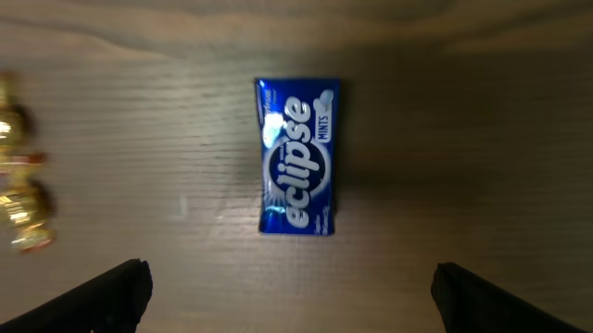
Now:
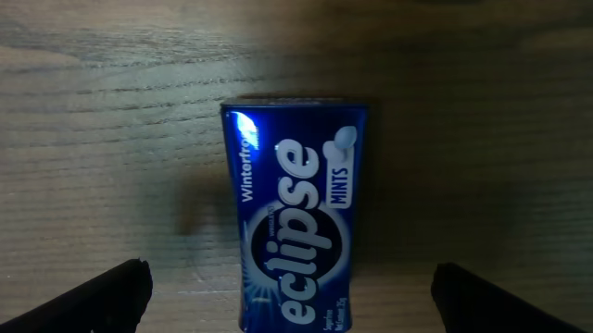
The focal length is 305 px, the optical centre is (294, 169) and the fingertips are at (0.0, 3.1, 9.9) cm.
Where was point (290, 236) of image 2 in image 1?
[293, 161]
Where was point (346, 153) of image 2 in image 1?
[327, 106]
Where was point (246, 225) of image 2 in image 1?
[266, 151]
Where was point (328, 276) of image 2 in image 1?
[317, 190]
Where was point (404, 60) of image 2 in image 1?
[369, 57]
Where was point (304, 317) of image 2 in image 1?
[301, 220]
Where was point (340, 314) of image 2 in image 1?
[325, 220]
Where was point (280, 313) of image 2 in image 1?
[285, 216]
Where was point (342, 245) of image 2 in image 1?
[325, 168]
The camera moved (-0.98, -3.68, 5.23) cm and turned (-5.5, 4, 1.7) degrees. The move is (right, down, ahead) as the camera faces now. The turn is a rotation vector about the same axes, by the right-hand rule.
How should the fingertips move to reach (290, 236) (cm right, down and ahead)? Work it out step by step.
Match in image 1: (293, 161)
Lens distortion: small
Corrected for the turn = (293, 161) rotated by (5.5, -4, -1.7) degrees = (271, 132)
Shift in y = 132 − 236 = -104 px
Pixels from centre = 132 − 169 = -37 px
Depth = (focal length × move down − pixels from centre × move ahead) / shift = (305 × (-3.68) − (-37) × 5.23) / (-104) = (-1122.4 − (-193.51)) / (-104) = -928.89 / (-104) = 8.9 cm
Right of the camera = (x − centre x) × depth / focal length = (290 − 294) × 8.9 / 305 = -0.1 cm
Down from the camera = (y − centre y) × depth / focal length = (236 − 169) × 8.9 / 305 = 2.0 cm
Offset = (right, down, depth) − fingertips = (-0.1, 2.0, 8.9) − (0.0, 3.1, 9.9) = (-0.1, -1.1, -1.0) cm
Between the fingers? maybe
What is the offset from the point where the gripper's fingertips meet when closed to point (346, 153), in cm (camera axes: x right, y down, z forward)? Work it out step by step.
Match in image 1: (327, 106)
Lens distortion: small
Corrected for the turn = (327, 106) rotated by (5.5, -4, -1.7) degrees = (304, 74)
Shift in y = 74 − 153 = -79 px
Pixels from centre = 74 − 169 = -95 px
Depth = (focal length × move down − pixels from centre × move ahead) / shift = (305 × (-3.68) − (-95) × 5.23) / (-79) = (-1122.4 − (-496.85)) / (-79) = -625.55 / (-79) = 7.9 cm
Right of the camera = (x − centre x) × depth / focal length = (346 − 294) × 7.9 / 305 = 1.3 cm
Down from the camera = (y − centre y) × depth / focal length = (153 − 169) × 7.9 / 305 = -0.4 cm
Offset = (right, down, depth) − fingertips = (1.3, -0.4, 7.9) − (0.0, 3.1, 9.9) = (1.3, -3.5, -2.0) cm
Between the fingers? no
